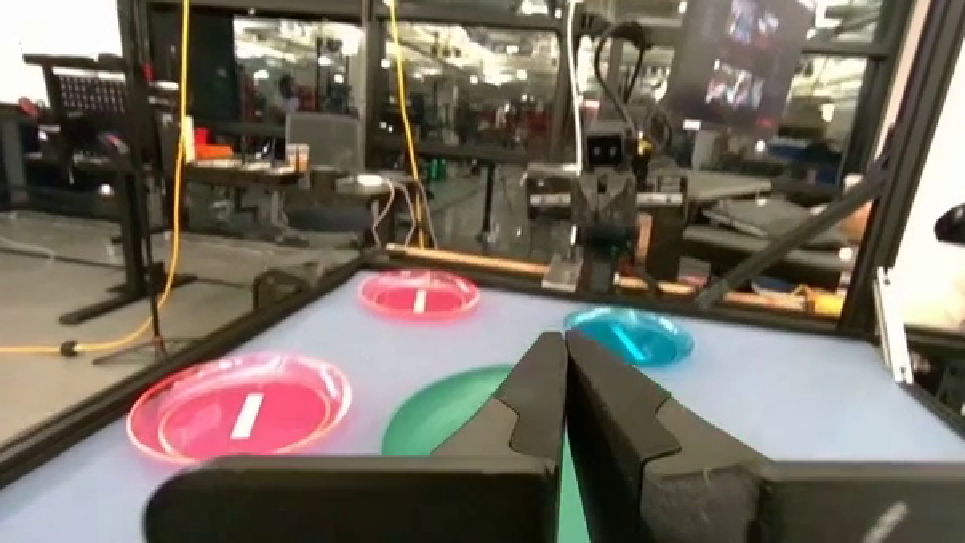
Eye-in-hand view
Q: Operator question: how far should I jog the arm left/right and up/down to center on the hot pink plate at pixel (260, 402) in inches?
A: Left 8.6 in, down 7.8 in
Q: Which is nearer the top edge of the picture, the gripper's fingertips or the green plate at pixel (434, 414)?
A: The gripper's fingertips
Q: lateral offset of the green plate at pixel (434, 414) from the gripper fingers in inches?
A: Left 2.9 in
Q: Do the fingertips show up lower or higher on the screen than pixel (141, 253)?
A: Lower
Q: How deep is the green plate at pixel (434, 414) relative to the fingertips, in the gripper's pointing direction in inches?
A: 10.2 in
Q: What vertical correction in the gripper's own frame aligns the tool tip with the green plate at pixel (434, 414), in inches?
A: Down 8.1 in
